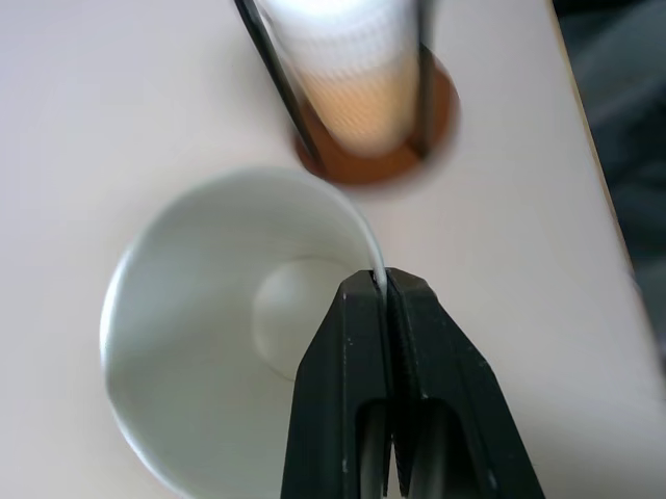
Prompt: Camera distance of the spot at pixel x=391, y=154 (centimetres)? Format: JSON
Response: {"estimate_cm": 23.7}

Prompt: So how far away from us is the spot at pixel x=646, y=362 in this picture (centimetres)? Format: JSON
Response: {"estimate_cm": 19.8}

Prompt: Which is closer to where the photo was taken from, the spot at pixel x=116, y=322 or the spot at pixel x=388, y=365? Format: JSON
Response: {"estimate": "spot at pixel x=388, y=365"}

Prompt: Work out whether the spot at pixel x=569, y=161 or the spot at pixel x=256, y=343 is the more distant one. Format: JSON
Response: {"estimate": "spot at pixel x=569, y=161"}

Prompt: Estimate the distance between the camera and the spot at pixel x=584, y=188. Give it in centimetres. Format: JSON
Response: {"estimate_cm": 22.3}

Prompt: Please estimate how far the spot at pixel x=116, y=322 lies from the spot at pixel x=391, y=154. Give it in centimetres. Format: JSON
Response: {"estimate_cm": 17.5}

